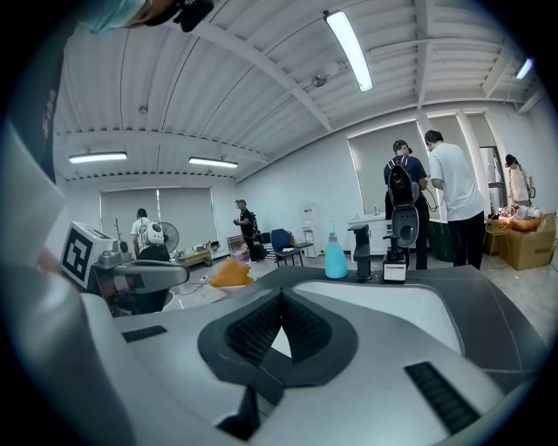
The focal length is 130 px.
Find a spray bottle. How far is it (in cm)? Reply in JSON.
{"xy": [336, 255], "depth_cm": 45.4}
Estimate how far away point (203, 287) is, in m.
2.187
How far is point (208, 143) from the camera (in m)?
2.343
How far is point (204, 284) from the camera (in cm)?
229.4
